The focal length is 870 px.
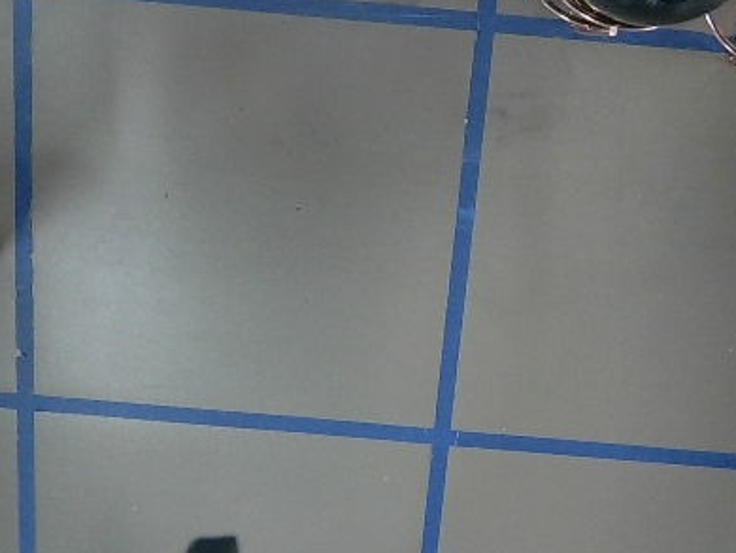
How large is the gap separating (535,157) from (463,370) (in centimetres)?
13.0

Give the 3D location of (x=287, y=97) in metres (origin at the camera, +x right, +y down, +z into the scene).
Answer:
(-0.043, -0.097, 0.470)

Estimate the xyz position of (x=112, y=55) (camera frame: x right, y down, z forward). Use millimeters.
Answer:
(-136, -118, 472)

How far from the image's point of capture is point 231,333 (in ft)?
1.678

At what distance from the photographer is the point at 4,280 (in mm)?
515

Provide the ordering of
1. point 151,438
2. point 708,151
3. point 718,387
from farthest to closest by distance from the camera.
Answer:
1. point 151,438
2. point 718,387
3. point 708,151

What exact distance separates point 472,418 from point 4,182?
0.295m

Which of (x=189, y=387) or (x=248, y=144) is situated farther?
(x=189, y=387)

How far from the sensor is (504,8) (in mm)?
446

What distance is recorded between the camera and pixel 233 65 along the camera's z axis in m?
0.468

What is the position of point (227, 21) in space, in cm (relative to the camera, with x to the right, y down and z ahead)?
(-7.4, -13.5, 46.1)

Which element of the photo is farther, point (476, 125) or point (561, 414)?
point (561, 414)

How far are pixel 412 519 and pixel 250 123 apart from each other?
254 mm

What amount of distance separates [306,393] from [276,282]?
69 millimetres

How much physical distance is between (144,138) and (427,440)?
0.772 feet

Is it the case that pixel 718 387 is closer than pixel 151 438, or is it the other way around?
pixel 718 387

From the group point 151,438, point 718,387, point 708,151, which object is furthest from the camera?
point 151,438

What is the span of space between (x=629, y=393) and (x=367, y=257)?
0.171 metres

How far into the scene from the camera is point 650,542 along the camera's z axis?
52.6 centimetres

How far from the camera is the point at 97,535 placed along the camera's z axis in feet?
1.827

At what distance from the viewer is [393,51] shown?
18.02 inches

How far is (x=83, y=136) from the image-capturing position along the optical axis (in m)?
0.487

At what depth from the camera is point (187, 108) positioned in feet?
1.564
